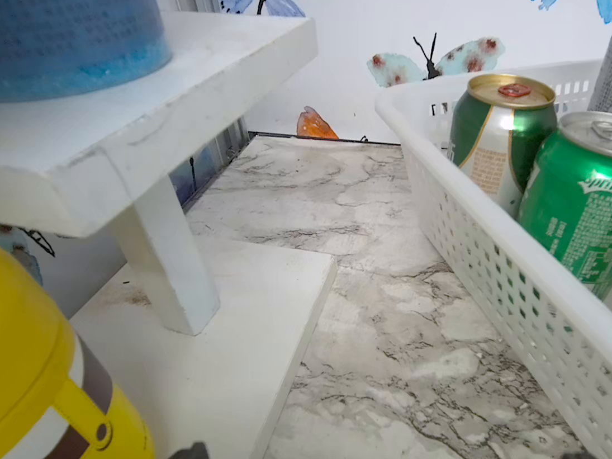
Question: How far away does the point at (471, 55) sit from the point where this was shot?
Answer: 40.1 cm.

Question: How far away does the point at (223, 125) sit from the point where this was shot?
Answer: 14.1 cm.

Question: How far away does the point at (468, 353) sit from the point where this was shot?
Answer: 21.7 cm.

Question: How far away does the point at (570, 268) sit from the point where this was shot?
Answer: 18.1 cm.

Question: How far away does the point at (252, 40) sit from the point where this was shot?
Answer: 16.8 cm.

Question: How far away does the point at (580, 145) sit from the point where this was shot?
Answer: 16.3 cm.

